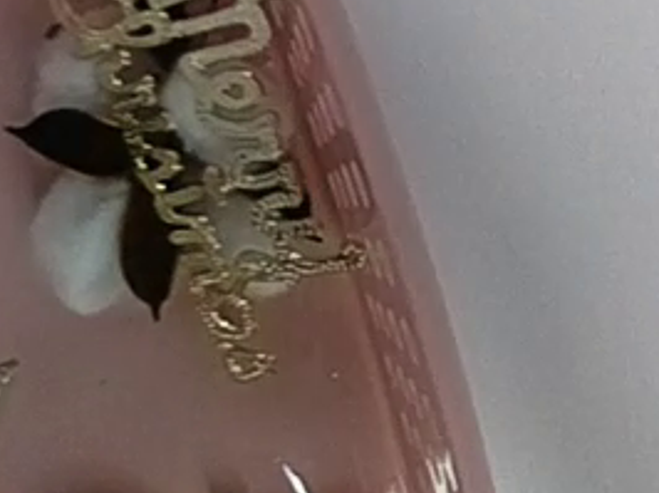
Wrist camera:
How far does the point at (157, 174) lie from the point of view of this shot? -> 20 cm
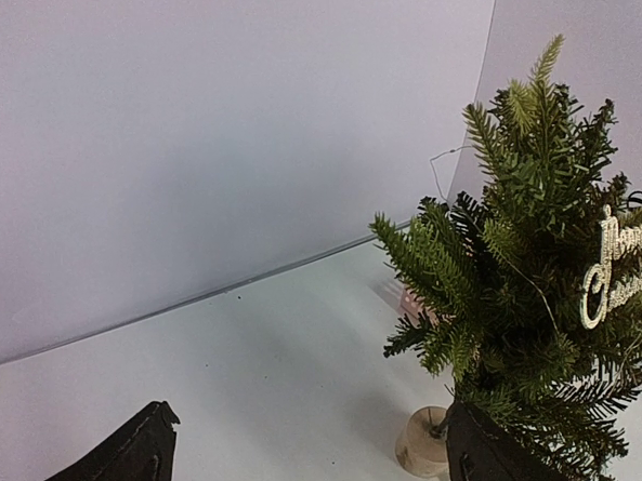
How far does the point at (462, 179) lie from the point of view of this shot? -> 91 cm
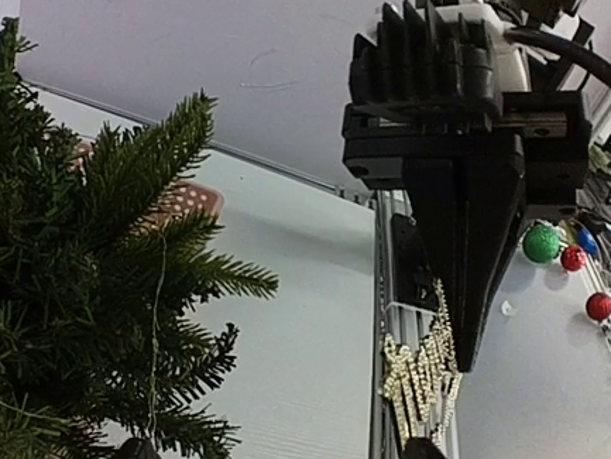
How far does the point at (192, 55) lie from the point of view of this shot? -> 76 cm
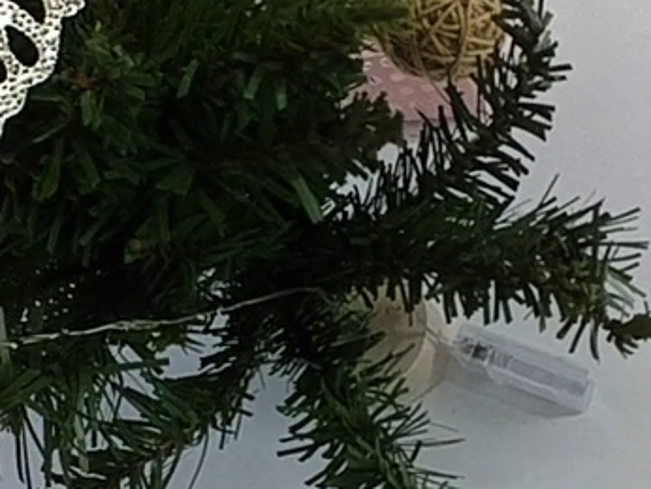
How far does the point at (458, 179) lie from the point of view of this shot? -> 18 cm
